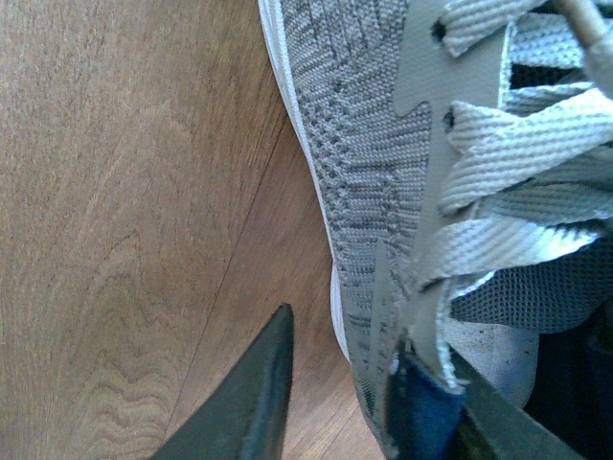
Estimate the true distance between pixel (134, 278) and pixel (316, 408). Answer in m.
0.137
How far is pixel (134, 278) from me, looking through this camera in m?
0.163
Can you see whether pixel (162, 163) or pixel (488, 200) is farther from the camera?
pixel (162, 163)
Camera-to-pixel (378, 218) range in m?
0.092
Checking: how far is pixel (316, 408) from my camera right now in m?
0.232
How far is pixel (221, 112) from me, looking through this camera in m?
0.133
how far away is pixel (80, 259) from the camera in this shot
Answer in m.
0.154
